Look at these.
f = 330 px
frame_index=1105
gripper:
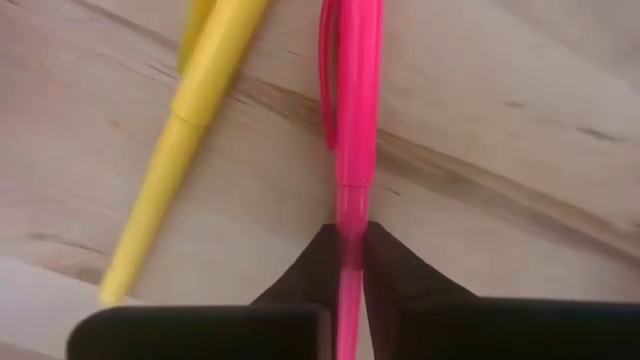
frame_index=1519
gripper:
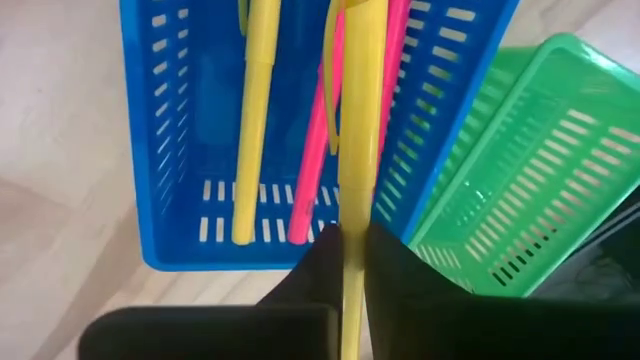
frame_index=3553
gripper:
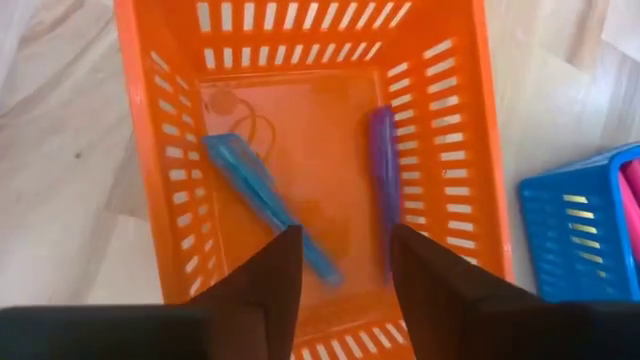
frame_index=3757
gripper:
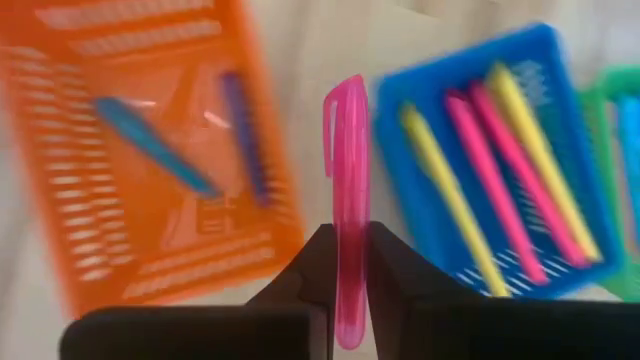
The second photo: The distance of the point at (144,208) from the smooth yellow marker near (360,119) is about 7.9 centimetres.
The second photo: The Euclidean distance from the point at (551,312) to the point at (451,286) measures 3.0 centimetres.
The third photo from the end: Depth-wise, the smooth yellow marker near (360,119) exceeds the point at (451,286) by 2.4 centimetres.
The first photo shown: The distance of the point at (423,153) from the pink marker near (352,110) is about 3.0 centimetres.
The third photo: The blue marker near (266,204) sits 13.9 centimetres from the camera.
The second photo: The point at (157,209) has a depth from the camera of 11.8 centimetres.
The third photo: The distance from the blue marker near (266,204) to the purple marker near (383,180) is 5.7 centimetres.
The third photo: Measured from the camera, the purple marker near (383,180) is 15.6 centimetres away.
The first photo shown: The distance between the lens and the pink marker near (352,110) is 8.9 centimetres.
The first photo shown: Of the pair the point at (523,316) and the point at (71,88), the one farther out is the point at (71,88).
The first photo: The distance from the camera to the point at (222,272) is 11.8 centimetres.
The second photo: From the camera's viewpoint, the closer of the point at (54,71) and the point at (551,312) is the point at (551,312).
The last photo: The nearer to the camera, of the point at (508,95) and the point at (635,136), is the point at (508,95).
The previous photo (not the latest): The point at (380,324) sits 15.7 centimetres from the camera.
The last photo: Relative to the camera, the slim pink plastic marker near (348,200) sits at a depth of 10.2 centimetres.
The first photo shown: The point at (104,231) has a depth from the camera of 11.1 centimetres.
